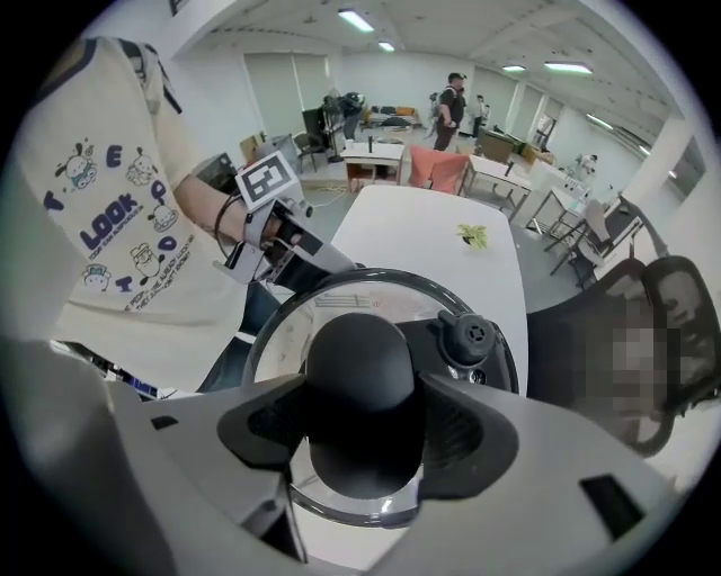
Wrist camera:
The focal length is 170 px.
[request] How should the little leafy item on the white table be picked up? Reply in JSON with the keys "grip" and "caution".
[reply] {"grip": "close gently around its base", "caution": "avoid crushing or pulling the leaves"}
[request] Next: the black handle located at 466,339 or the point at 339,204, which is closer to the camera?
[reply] The black handle located at 466,339.
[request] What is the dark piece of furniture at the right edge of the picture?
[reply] A black office chair
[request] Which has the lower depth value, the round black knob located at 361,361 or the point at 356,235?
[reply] The round black knob located at 361,361.
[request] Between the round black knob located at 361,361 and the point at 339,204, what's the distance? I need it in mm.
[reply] 2096 mm.
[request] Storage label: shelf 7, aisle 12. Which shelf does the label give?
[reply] Shelf 7
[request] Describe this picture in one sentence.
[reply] A fisheye view of a large indoor workspace shows a gripper at a round, clear item with black fittings by a white table, with a person in a printed cream shirt on the left and more desks and people behind.
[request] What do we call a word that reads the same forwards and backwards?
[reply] It is called a palindrome.
